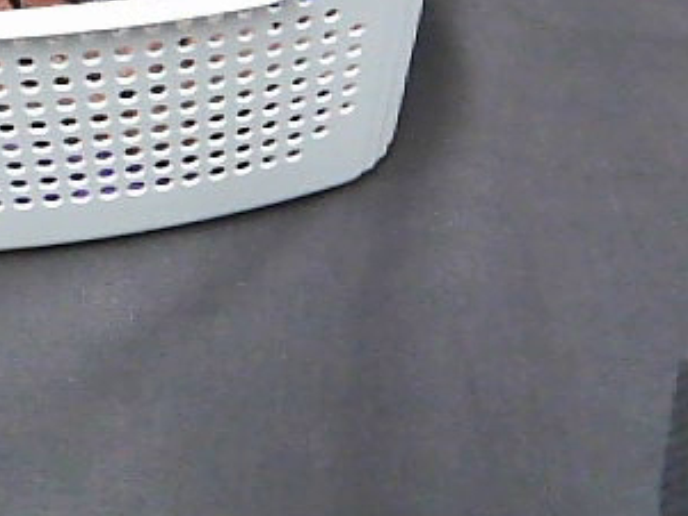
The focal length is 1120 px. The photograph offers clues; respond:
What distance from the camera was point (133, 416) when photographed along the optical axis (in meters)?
0.405

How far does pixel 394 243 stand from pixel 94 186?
12.2 centimetres

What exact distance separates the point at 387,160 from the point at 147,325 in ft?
0.417

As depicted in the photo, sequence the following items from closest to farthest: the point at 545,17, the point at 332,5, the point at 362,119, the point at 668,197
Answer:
the point at 332,5 < the point at 362,119 < the point at 668,197 < the point at 545,17

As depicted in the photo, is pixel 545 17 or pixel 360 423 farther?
pixel 545 17

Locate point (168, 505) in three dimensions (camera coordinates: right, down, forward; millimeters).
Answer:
(-59, 82, 386)

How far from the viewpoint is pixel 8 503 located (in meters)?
0.383

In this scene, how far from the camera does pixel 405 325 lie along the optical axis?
1.424 ft

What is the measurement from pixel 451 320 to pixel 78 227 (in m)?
0.147

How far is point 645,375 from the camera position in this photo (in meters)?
0.429

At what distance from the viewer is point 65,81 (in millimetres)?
367

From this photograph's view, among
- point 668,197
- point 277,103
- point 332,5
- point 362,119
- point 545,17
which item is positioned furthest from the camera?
point 545,17

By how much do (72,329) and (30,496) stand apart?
65mm

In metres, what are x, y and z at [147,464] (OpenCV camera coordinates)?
(-0.067, 0.070, 0.394)

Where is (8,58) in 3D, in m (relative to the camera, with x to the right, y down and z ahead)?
(-0.106, -0.063, 0.348)

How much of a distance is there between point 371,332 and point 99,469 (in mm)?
110

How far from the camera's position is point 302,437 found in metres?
0.404

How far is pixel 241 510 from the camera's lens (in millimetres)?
387

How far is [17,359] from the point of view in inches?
16.31

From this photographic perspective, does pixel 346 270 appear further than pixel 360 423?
Yes

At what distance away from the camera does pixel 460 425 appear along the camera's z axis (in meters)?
0.411

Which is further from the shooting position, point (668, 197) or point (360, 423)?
point (668, 197)

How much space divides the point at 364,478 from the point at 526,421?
6.3cm
